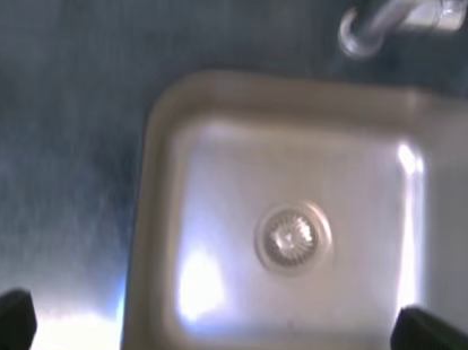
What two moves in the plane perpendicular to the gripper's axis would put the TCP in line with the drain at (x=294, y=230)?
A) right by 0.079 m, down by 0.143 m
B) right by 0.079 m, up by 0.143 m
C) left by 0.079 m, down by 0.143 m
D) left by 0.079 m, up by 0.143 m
A) right by 0.079 m, down by 0.143 m

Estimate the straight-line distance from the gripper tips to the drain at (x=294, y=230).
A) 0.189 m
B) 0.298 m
B) 0.298 m

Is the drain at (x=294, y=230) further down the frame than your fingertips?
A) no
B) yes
A) no

